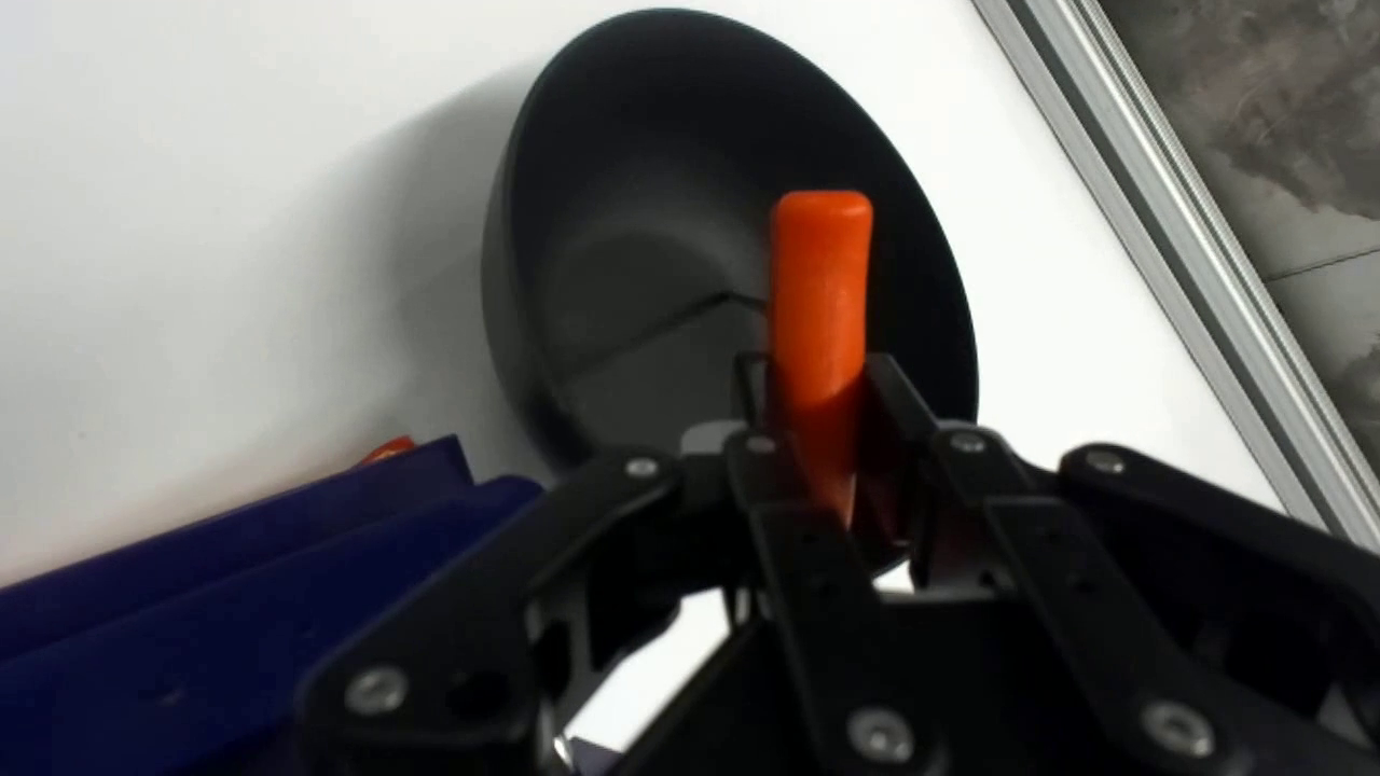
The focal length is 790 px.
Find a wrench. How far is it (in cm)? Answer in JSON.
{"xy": [822, 271], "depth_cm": 14.6}
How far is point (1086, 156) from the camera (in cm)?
44.1
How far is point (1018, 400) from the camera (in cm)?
37.0
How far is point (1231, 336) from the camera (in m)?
0.460
